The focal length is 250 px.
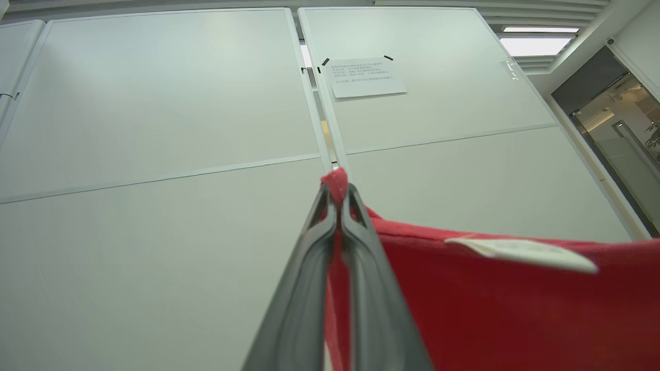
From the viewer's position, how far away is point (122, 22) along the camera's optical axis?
0.84 m

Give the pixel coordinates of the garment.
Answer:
(515, 309)

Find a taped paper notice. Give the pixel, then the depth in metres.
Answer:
(367,77), 0.920 metres

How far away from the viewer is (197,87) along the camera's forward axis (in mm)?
823

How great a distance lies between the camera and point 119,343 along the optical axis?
53.8 cm

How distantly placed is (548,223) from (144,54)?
59.80 inches

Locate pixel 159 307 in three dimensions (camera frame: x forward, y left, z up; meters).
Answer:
(0.577, 0.403, -0.307)

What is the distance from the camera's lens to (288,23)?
0.94 m

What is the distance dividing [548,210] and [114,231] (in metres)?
1.36

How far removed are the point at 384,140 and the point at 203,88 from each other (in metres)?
0.63

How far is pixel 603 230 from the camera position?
821 mm

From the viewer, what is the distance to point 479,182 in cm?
87.8

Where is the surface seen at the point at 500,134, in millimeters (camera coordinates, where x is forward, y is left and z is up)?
(984, -677, 170)

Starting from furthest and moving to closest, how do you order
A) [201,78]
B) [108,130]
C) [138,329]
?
[201,78]
[108,130]
[138,329]

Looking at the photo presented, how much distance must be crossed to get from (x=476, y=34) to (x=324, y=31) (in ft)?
2.18

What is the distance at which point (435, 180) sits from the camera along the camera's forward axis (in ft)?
2.79

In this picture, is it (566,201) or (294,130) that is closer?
(294,130)

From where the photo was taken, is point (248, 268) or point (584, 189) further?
point (584, 189)

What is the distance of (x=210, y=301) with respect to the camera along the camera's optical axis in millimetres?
599
